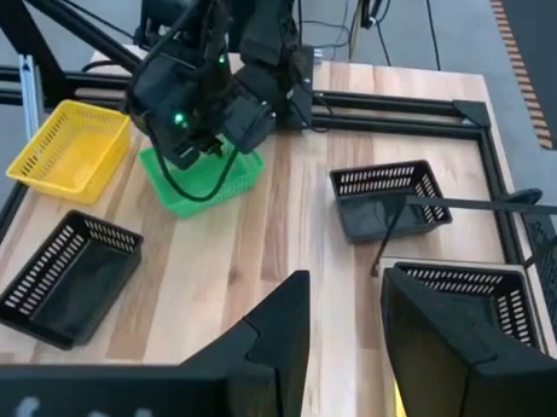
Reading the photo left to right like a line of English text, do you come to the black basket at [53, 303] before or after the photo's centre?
before
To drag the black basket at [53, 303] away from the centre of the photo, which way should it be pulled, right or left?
left
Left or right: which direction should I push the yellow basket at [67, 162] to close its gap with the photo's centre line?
right
